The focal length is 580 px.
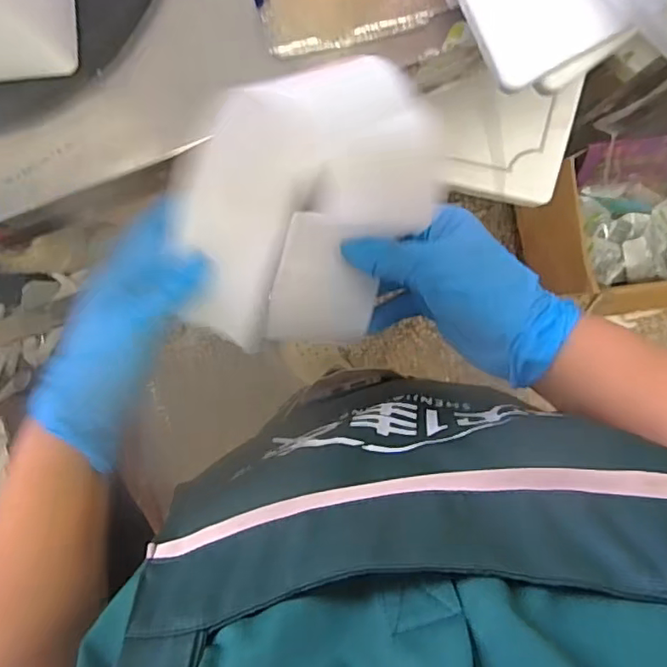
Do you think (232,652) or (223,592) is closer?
(232,652)

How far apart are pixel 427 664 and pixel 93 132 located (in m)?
0.465

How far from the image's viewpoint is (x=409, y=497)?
0.230 metres

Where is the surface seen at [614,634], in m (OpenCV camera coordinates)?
(0.086, 0.094, 0.181)

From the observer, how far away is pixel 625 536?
205 mm

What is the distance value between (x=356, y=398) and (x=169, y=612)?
0.305 m

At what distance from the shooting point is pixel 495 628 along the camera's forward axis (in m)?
0.181

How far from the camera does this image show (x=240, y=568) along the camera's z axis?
22.5cm

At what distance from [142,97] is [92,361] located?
27.8 centimetres

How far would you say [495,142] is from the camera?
0.606 meters

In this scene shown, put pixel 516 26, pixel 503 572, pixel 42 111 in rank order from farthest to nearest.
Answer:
pixel 42 111
pixel 516 26
pixel 503 572

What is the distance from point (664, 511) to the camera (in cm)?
21.1

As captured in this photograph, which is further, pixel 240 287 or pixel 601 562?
pixel 240 287

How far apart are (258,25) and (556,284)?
26.83 inches

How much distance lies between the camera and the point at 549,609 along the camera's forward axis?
0.187 meters

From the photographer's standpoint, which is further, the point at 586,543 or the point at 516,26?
the point at 516,26

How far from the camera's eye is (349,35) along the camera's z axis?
1.555 ft

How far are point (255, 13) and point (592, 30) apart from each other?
0.840ft

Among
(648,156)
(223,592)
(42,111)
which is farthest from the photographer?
(648,156)

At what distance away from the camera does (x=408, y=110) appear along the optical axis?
0.251 metres

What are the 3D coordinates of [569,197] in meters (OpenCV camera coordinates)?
(0.356, -0.204, 0.926)

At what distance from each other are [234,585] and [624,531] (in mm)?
144

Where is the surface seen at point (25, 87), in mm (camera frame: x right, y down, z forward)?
(-253, -198, 461)
